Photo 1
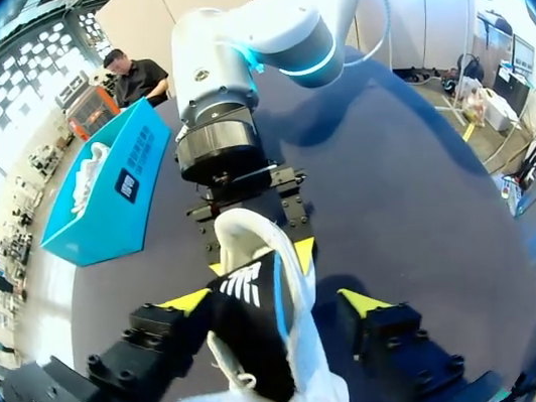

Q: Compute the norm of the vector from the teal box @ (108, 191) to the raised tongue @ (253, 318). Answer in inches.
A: approx. 13.0 inches
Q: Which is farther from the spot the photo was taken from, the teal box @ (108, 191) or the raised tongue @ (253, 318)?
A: the teal box
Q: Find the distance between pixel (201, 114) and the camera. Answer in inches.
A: approx. 8.1 inches
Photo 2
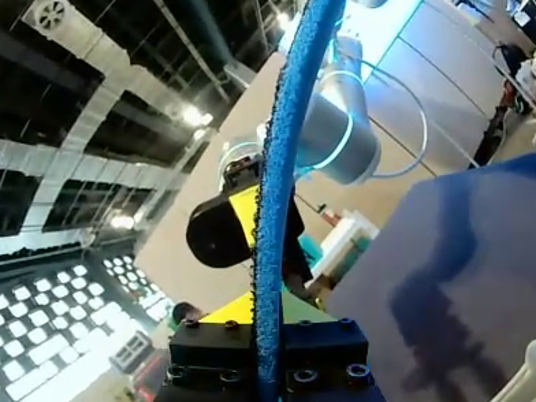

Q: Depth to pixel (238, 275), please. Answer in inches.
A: approx. 96.3 inches
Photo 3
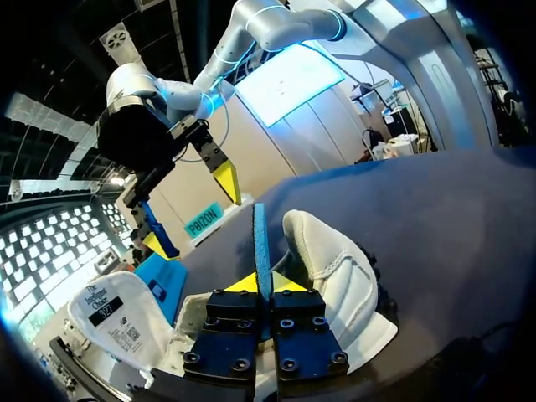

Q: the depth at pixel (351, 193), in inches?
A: approx. 13.6 inches
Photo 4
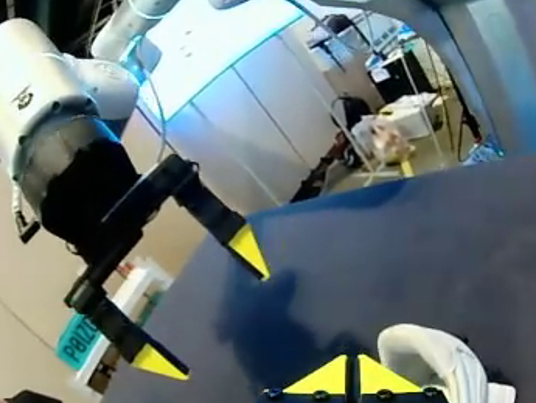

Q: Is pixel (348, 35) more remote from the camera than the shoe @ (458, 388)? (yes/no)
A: yes
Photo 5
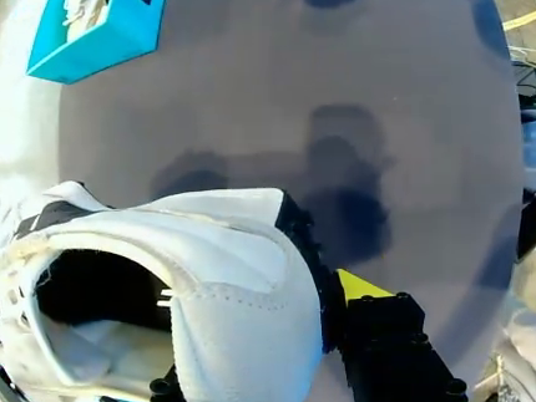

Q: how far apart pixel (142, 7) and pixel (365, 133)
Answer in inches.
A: approx. 17.1 inches
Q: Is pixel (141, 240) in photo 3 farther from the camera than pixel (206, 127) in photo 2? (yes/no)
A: no
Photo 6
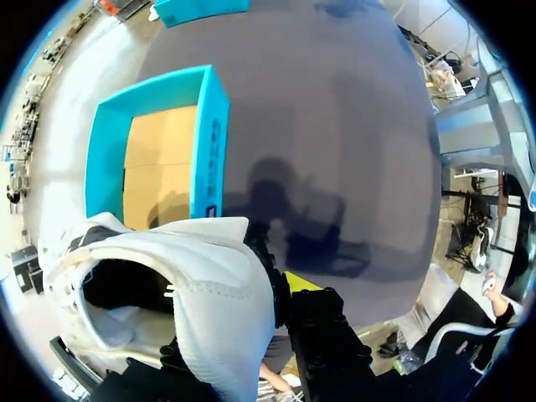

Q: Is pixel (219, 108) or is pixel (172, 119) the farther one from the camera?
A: pixel (172, 119)
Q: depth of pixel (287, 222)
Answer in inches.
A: approx. 14.5 inches
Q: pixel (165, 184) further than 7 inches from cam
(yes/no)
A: yes
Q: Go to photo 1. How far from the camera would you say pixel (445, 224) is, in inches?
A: approx. 8.3 inches
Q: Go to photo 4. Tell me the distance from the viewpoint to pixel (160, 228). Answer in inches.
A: approx. 83.3 inches
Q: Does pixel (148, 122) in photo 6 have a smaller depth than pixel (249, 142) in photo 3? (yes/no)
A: yes
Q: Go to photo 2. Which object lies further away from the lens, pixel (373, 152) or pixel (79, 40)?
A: pixel (79, 40)
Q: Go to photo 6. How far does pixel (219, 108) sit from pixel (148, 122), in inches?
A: approx. 8.8 inches
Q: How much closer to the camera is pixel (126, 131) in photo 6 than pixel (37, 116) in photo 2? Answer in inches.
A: 142.6 inches
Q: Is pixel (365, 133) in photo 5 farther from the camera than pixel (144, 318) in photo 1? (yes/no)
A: yes
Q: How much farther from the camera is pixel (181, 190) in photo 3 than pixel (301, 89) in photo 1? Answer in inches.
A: 65.8 inches
